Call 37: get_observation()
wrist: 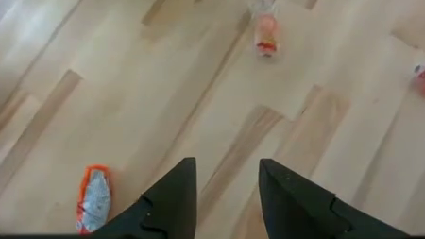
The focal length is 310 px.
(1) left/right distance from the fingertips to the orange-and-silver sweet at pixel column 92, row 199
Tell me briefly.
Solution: I'd say 12.1 centimeters left.
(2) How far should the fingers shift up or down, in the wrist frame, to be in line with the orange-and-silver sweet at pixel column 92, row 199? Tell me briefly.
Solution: Go 12.9 centimeters down.
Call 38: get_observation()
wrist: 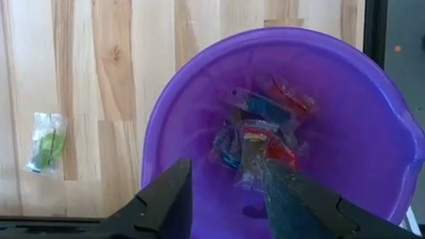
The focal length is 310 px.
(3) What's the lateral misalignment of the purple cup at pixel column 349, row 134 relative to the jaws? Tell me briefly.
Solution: It comes to 10.1 centimeters right.
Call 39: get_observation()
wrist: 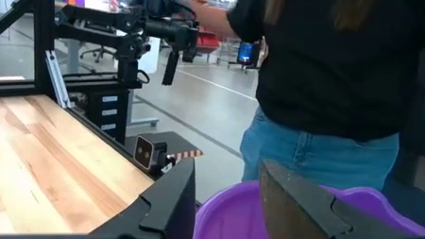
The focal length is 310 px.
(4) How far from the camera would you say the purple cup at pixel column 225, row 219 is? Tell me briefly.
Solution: 20.7 centimeters or so.
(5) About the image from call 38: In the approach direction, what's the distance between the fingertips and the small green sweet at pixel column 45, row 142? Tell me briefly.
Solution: I'd say 20.9 centimeters.
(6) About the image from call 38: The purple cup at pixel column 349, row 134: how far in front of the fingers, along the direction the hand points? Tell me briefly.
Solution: Roughly 11.5 centimeters.
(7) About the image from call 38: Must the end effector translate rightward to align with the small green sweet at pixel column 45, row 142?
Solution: no
